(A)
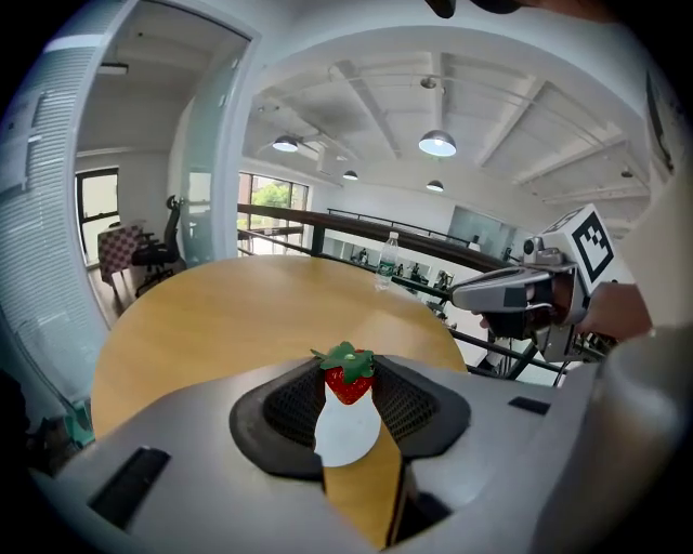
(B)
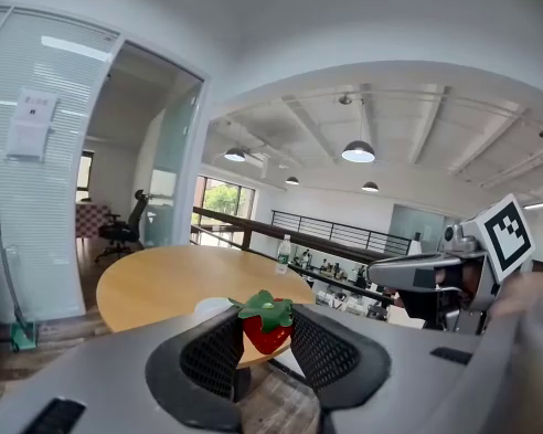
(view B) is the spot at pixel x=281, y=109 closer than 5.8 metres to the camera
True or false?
True.
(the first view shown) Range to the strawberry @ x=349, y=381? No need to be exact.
Looking through the camera, the strawberry @ x=349, y=381 is about 0.1 metres away.
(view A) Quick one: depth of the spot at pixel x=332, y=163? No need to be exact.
The depth of the spot at pixel x=332, y=163 is 3.8 metres.
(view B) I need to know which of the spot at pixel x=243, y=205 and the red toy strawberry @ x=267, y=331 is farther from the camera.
Of the spot at pixel x=243, y=205 and the red toy strawberry @ x=267, y=331, the more remote from the camera is the spot at pixel x=243, y=205.
